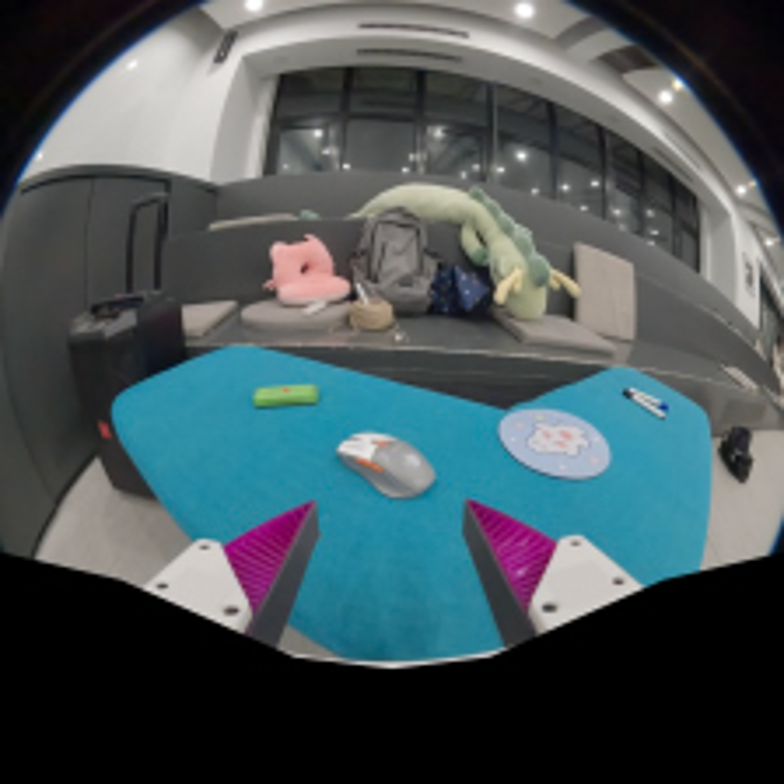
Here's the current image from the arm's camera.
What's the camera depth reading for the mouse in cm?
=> ~33.6 cm
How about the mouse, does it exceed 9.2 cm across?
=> no
